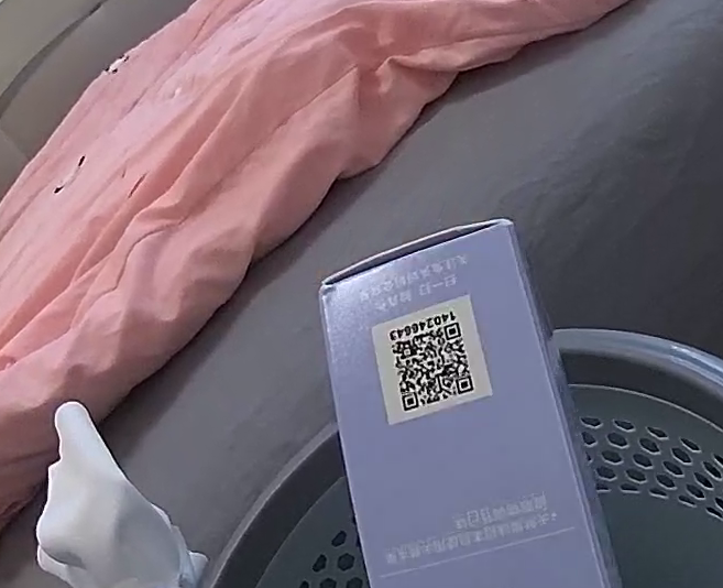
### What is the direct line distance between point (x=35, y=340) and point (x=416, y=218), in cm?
around 26.4 cm

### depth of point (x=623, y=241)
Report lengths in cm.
around 35.2 cm

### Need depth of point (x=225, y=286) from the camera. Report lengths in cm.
around 37.5 cm

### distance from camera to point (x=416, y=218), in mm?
around 356 mm

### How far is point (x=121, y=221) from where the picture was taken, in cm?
around 44.2 cm

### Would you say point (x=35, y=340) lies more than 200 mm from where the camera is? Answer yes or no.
yes

